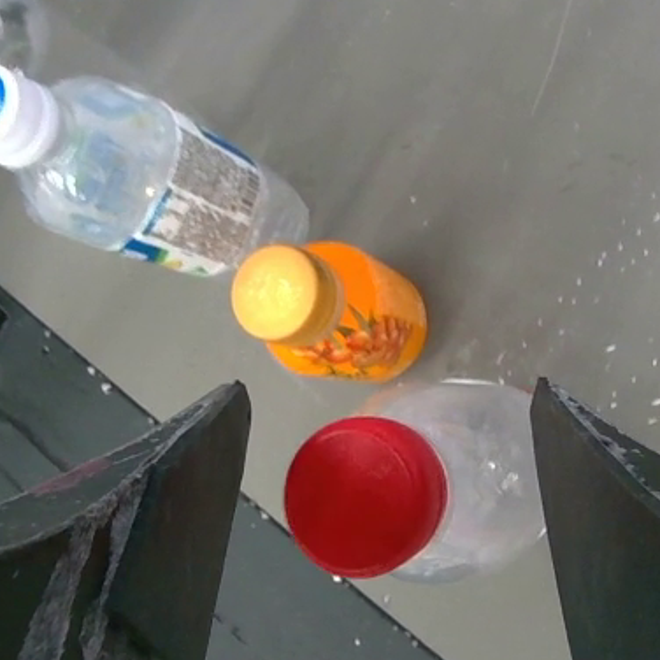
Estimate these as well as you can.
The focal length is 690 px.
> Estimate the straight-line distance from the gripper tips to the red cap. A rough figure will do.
approx 0.02 meters
